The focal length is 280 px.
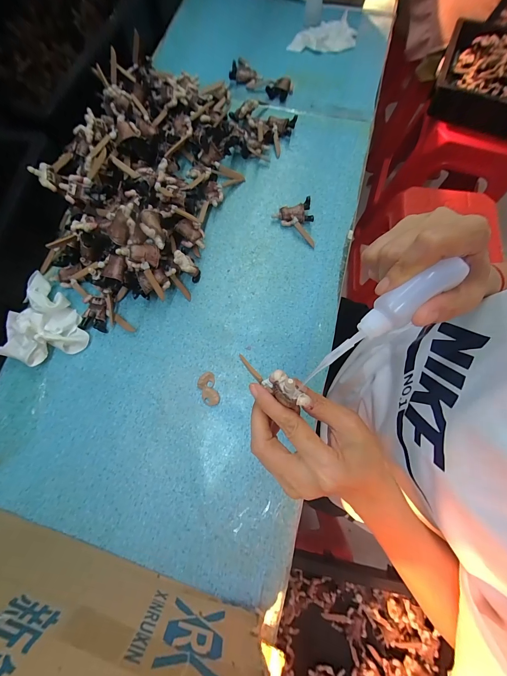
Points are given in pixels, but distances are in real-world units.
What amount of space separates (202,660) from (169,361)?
0.27 meters

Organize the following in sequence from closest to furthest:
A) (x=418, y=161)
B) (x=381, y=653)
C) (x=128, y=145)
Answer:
(x=128, y=145), (x=381, y=653), (x=418, y=161)

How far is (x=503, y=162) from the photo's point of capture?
818 mm

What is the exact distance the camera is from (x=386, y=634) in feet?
1.80

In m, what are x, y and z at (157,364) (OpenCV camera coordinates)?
(-0.129, 0.034, 0.364)

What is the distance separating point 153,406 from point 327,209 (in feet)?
1.28

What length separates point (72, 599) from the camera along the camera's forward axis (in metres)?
0.23

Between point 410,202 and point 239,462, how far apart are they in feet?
2.79

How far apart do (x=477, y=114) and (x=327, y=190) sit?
0.67m

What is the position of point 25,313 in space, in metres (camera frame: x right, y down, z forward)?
(-0.287, -0.031, 0.331)

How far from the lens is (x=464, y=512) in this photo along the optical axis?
0.696ft

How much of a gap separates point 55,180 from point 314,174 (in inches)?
15.02

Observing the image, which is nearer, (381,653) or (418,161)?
(381,653)

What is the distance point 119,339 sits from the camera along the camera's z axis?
36.9 cm

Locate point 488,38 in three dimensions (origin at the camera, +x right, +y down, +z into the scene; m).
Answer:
(0.626, -0.805, 0.731)

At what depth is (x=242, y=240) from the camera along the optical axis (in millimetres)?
416

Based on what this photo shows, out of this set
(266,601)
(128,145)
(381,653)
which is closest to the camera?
(266,601)

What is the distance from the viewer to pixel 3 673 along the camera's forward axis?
0.544ft

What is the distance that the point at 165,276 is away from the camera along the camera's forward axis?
0.35 metres

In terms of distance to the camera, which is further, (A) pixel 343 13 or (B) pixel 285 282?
(A) pixel 343 13

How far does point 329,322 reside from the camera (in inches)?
15.39

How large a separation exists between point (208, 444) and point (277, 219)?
33.7 centimetres

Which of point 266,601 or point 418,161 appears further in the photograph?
point 418,161
